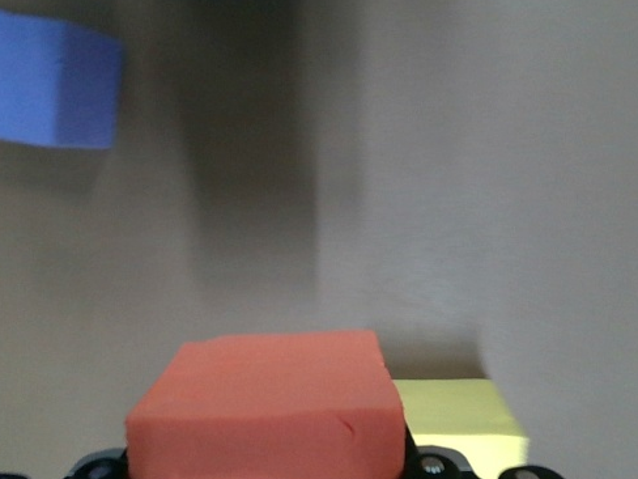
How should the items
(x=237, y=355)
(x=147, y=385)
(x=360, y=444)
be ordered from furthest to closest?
1. (x=147, y=385)
2. (x=237, y=355)
3. (x=360, y=444)

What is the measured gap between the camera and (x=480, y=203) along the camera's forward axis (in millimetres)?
281

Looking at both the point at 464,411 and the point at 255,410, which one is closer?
the point at 255,410

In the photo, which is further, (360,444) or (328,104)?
(328,104)

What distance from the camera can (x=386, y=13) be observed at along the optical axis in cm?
26.5

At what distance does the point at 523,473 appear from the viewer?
0.11 meters

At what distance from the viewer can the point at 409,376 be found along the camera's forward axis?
302 mm

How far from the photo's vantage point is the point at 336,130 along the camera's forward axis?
278 millimetres

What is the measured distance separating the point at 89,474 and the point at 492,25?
0.870 ft

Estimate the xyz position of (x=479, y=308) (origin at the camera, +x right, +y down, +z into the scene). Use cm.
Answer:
(9.2, 3.9, 29.2)

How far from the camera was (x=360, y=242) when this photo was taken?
0.29 m

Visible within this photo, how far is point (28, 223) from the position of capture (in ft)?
0.98

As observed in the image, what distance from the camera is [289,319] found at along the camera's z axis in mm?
300

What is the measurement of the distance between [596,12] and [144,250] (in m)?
0.28

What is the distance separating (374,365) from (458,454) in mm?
96

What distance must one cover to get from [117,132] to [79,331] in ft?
0.41

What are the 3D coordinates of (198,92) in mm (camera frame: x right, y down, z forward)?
(-67, -82, 278)

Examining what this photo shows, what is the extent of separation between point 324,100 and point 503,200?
0.11 meters

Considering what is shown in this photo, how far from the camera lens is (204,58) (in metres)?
0.28

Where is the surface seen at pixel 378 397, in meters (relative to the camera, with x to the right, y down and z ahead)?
(0.014, 0.036, 0.116)

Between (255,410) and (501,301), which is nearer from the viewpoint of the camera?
(255,410)

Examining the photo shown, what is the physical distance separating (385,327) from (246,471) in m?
0.20

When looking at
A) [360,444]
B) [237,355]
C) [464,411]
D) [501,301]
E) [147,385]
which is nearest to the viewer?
[360,444]
